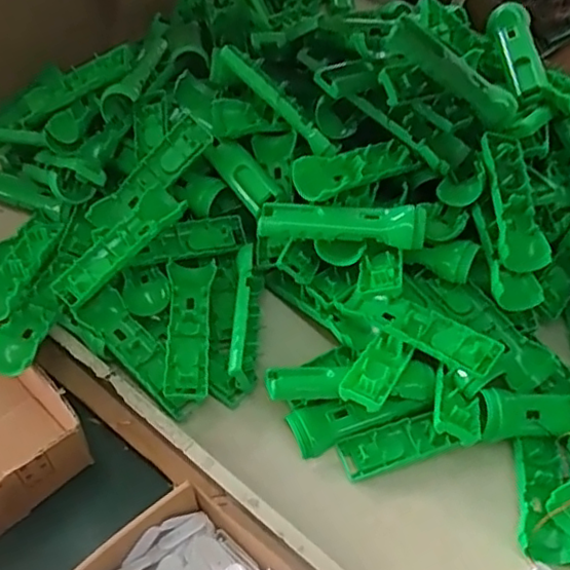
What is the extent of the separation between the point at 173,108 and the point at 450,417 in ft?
1.49

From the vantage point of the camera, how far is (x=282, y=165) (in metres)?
0.70

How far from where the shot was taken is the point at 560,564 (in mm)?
528

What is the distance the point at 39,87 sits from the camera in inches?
29.78

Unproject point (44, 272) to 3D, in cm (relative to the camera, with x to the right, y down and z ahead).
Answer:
(-24.4, -0.9, 65.3)

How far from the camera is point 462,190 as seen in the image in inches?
27.01

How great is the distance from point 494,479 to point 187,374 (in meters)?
0.29

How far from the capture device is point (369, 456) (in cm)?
58.0

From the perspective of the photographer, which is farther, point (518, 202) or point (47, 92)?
point (47, 92)

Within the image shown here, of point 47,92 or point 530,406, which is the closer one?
point 530,406

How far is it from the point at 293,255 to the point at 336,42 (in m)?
0.24

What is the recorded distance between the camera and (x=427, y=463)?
0.58m

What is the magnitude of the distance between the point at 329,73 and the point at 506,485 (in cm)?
43.4

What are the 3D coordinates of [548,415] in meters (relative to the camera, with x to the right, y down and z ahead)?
(0.236, 0.120, 0.581)

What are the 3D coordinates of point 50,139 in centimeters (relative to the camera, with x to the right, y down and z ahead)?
(-25.9, -15.6, 72.5)

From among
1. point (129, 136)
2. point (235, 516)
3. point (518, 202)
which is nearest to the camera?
point (235, 516)

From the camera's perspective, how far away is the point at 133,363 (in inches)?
24.15

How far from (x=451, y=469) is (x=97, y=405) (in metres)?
0.34

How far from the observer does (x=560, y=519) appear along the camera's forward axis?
21.53 inches

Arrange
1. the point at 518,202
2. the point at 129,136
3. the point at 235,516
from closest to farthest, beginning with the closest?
the point at 235,516 → the point at 518,202 → the point at 129,136

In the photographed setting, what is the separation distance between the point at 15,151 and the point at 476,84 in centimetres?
50.4

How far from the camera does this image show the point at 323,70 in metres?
0.68
